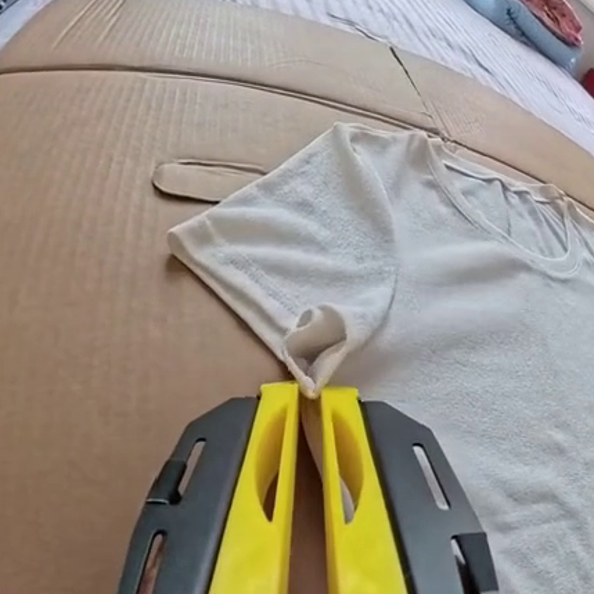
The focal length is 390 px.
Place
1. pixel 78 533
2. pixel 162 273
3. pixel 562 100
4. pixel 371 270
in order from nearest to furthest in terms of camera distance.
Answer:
1. pixel 78 533
2. pixel 162 273
3. pixel 371 270
4. pixel 562 100

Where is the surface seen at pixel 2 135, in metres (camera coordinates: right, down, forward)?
(-0.268, -0.166, 0.294)

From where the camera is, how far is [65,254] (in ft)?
0.811

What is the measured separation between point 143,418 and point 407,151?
38.5 centimetres

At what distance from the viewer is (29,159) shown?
0.934ft

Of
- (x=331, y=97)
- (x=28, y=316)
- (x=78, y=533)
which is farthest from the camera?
(x=331, y=97)

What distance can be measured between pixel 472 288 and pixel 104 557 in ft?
1.189

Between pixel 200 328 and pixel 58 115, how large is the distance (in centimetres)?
27.3

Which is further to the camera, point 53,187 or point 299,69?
point 299,69

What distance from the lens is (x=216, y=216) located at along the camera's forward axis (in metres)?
0.286

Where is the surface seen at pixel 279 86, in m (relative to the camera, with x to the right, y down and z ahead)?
(-0.021, -0.258, 0.451)

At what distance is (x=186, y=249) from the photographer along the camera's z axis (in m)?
0.266

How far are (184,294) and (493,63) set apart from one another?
4.245ft

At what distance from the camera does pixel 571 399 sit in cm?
32.7

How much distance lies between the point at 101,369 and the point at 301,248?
0.558 ft

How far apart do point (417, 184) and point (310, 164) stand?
123 millimetres

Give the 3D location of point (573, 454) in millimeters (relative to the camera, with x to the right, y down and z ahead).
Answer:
(262, 133, 290)

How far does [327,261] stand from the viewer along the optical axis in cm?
30.4

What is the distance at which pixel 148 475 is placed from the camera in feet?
0.615

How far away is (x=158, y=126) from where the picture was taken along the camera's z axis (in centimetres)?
34.8

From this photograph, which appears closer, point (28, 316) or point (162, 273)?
point (28, 316)

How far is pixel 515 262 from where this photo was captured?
1.319 ft

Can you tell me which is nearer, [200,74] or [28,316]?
[28,316]
